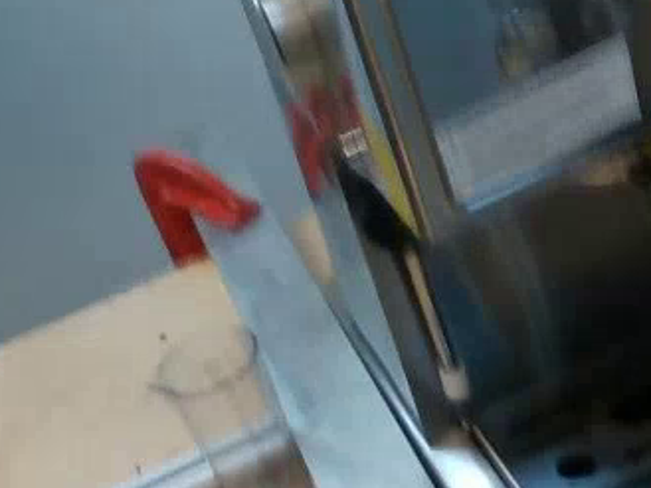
- the espresso machine at column 640, row 147 distance to camera: 41.2 cm.
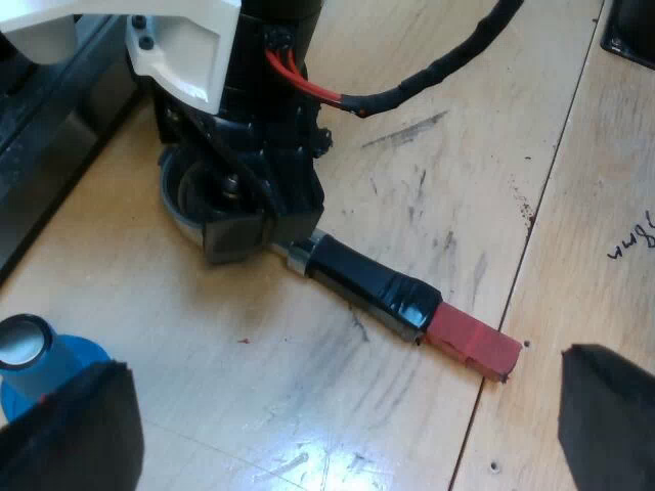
- the blue tamper at column 47, row 359 distance to camera: 24.1 cm.
